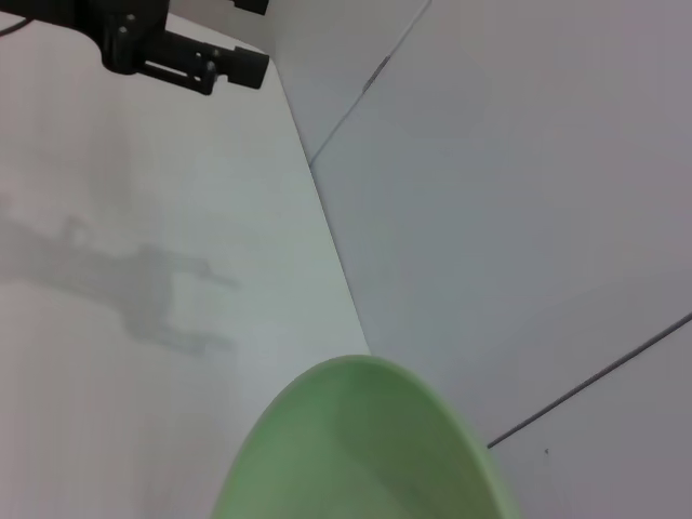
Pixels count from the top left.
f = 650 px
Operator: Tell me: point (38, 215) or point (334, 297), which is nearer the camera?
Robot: point (38, 215)
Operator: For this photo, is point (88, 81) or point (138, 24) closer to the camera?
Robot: point (138, 24)
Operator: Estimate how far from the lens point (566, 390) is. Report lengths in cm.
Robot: approximately 44.7 cm
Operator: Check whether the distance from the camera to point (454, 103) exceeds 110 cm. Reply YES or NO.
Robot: NO
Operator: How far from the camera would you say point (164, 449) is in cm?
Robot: approximately 44.9 cm
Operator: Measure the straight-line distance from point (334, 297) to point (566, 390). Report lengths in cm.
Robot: approximately 26.3 cm
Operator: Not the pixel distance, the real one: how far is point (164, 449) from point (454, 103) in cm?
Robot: approximately 36.4 cm
